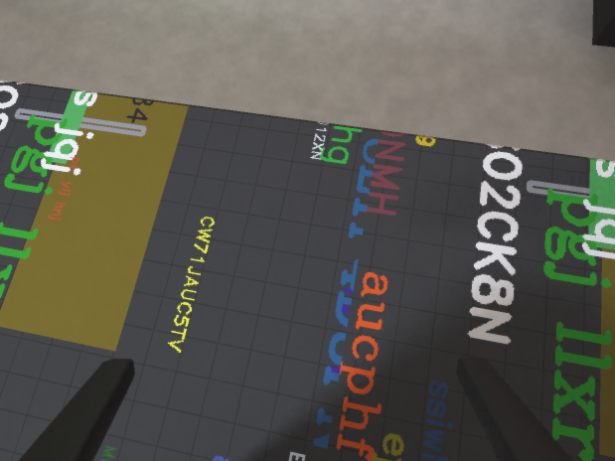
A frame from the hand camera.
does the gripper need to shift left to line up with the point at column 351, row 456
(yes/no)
No

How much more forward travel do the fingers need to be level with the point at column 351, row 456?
About 0.050 meters

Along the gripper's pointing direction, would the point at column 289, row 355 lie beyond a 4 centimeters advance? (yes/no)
Yes

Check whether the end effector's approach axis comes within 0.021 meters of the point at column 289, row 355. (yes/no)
No

